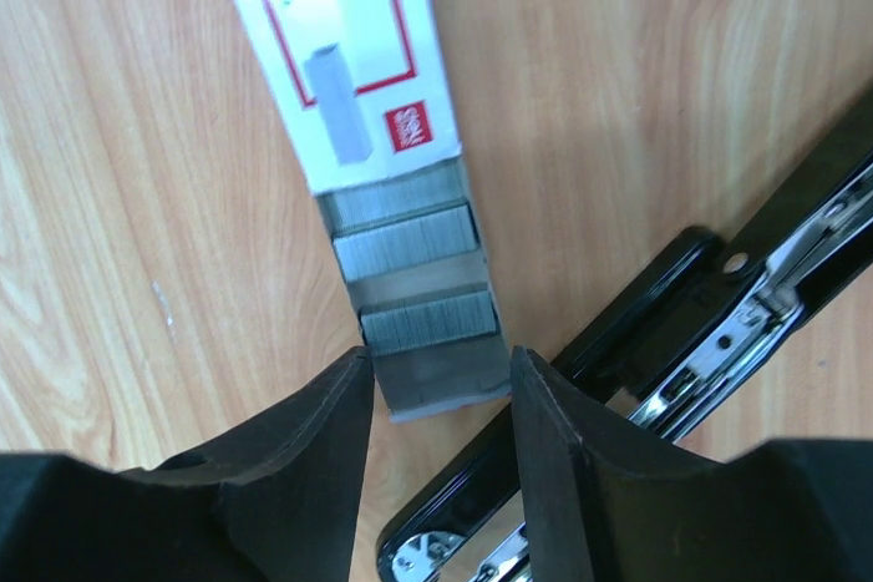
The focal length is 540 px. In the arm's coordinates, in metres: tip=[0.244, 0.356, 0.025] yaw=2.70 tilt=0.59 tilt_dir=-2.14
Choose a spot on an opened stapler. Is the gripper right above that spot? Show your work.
Opened stapler: pixel (778, 268)
Where the gripper would land: (420, 360)
Offset right in the image ≈ 0.087 m
Offset up in the image ≈ 0.029 m
Image right, in the arm's axes = (cos(yaw), sin(yaw)) = (cos(2.70), sin(2.70)) = (-0.904, 0.427)
Image up, in the arm's axes = (-sin(yaw), cos(yaw)) = (-0.427, -0.904)
Move = offset right · image right + offset up · image up = 0.087 · (-0.904, 0.427) + 0.029 · (-0.427, -0.904) = (-0.091, 0.011) m
Target = tip + move = (0.244, 0.356) + (-0.091, 0.011) = (0.153, 0.367) m
Length of the move = √((-0.091)² + 0.011²) = 0.092 m
Lined up (within 0.02 m)? 0.092 ≥ 0.02, so no
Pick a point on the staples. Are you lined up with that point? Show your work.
Staples: pixel (349, 75)
Where the gripper would land: (420, 360)
Offset right in the image ≈ -0.014 m
Offset up in the image ≈ 0.073 m
Image right, in the arm's axes = (cos(yaw), sin(yaw)) = (cos(2.70), sin(2.70)) = (-0.904, 0.427)
Image up, in the arm's axes = (-sin(yaw), cos(yaw)) = (-0.427, -0.904)
Move = offset right · image right + offset up · image up = -0.014 · (-0.904, 0.427) + 0.073 · (-0.427, -0.904) = (-0.019, -0.072) m
Target = tip + move = (0.244, 0.356) + (-0.019, -0.072) = (0.225, 0.284) m
Length of the move = √((-0.019)² + (-0.072)²) = 0.074 m
Lined up (within 0.02 m)? 0.074 ≥ 0.02, so no
